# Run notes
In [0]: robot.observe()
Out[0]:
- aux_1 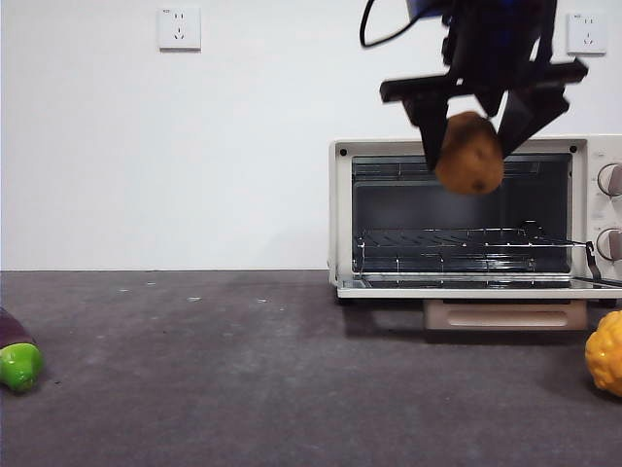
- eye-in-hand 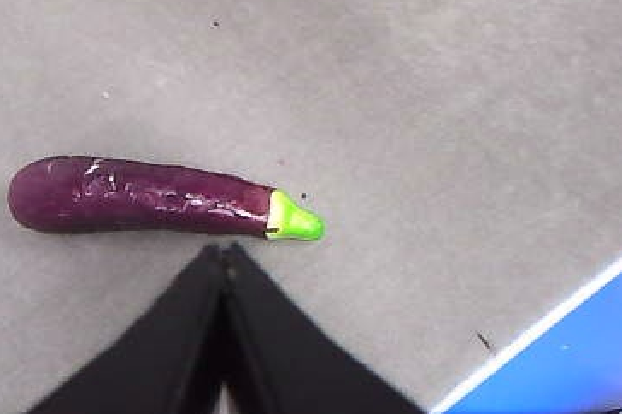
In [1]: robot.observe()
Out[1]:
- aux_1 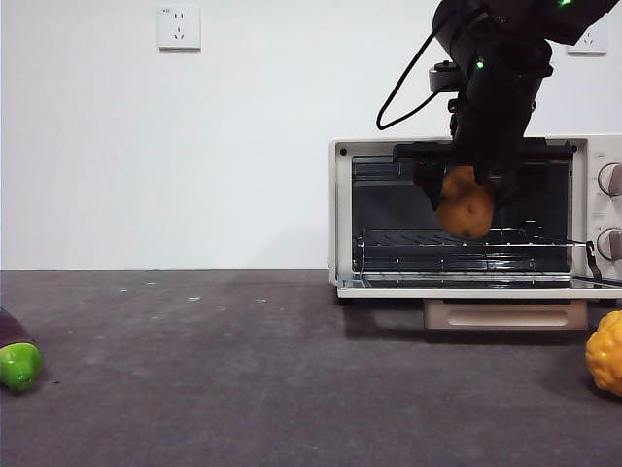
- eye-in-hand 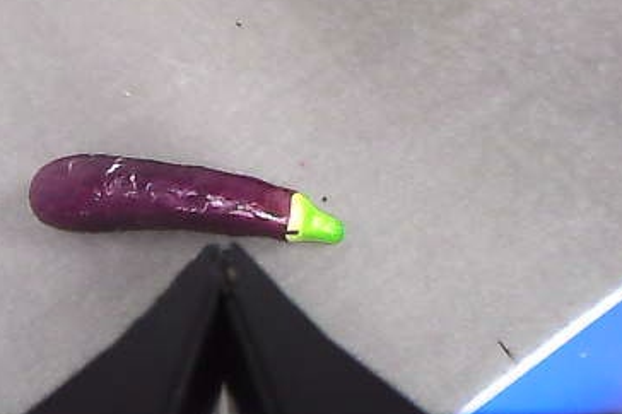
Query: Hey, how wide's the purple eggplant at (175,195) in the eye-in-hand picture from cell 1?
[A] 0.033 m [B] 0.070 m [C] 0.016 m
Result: A
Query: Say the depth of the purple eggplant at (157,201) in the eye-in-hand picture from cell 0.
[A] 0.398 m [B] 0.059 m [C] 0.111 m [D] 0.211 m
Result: A
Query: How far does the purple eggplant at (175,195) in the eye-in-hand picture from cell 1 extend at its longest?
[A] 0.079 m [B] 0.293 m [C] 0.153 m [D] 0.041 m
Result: C
